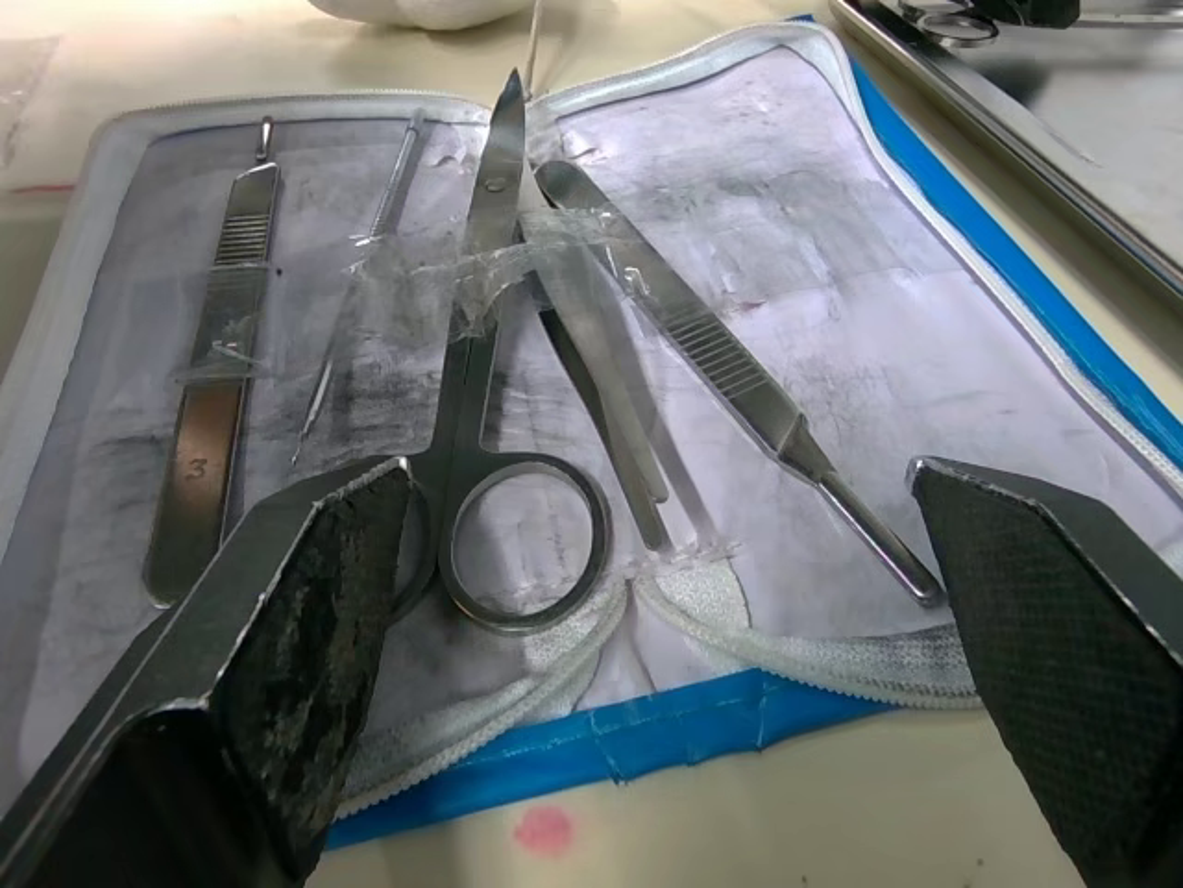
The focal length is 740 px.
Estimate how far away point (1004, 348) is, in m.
0.123
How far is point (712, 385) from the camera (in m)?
0.119
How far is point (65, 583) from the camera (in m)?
0.096
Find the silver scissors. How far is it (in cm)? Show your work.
Position in the image: (453, 470)
Edges: (409, 460), (582, 472)
Span in the image = √((582 - 409)² + (472 - 460)²) = 173 px
True span ≈ 2.6 cm
Distance from the camera = focal length · true span / span in the image = 740 · 2.6 / 173 = 11.1 cm
